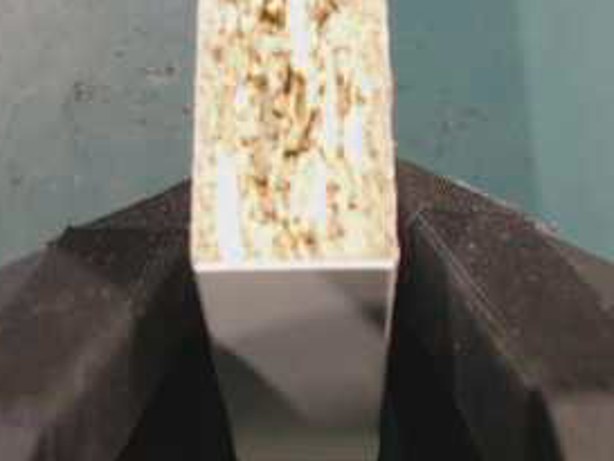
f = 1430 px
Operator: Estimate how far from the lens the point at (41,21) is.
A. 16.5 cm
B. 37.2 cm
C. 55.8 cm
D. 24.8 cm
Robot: A
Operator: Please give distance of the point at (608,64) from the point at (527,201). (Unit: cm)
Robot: 1.9 cm
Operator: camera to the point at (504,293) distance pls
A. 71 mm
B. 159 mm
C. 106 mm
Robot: C
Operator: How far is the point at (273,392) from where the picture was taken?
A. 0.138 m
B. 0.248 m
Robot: A
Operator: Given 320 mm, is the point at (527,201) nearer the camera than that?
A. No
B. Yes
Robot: B
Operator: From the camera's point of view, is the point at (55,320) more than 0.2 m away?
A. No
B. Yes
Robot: A
